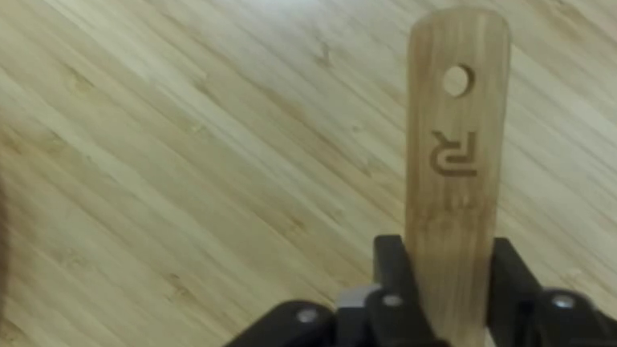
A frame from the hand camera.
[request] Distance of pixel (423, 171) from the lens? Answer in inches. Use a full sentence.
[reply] From where the picture was taken, pixel (423, 171) is about 5.7 inches away.
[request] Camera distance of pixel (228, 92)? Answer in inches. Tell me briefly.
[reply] The distance from the camera to pixel (228, 92) is 8.8 inches.
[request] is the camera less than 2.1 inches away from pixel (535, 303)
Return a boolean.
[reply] False
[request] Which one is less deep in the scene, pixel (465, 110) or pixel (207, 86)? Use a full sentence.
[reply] Pixel (465, 110) and pixel (207, 86) differ in depth, and the closer of them is pixel (465, 110).
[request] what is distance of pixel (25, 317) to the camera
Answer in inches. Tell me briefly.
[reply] The distance between the lens and pixel (25, 317) is 9.2 inches.
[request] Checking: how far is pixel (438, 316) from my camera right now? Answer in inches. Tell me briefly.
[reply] Pixel (438, 316) has a depth from the camera of 5.9 inches.
